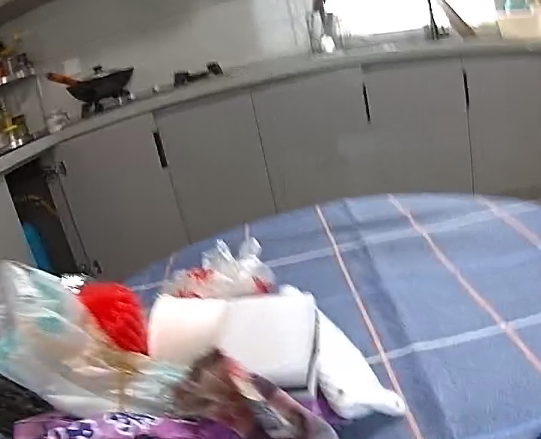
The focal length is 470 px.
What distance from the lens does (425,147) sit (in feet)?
6.029

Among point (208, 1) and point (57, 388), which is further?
point (208, 1)

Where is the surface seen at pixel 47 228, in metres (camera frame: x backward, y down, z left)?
(-1.843, 0.001, 0.961)

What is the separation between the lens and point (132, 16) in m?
2.122

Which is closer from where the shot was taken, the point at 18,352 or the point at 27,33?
the point at 18,352

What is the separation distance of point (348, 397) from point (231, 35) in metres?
2.222

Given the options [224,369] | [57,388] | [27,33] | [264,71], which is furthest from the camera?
[27,33]

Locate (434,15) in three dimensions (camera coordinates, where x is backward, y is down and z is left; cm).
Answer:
(-208.9, -106.1, -76.7)

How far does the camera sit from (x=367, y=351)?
30.4 centimetres

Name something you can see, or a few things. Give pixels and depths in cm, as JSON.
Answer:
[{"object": "purple printed wrapper", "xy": [108, 432], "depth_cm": 20.1}, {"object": "pale translucent plastic bag", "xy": [48, 331], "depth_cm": 22.0}]

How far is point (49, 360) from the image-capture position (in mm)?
219

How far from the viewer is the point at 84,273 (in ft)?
6.301

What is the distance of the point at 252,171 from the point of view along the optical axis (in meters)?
1.842

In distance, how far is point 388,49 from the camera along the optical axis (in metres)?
1.702

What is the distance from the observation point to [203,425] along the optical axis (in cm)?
21.6

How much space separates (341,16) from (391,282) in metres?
2.122

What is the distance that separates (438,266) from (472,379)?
15.2 centimetres

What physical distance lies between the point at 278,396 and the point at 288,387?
0.136 ft
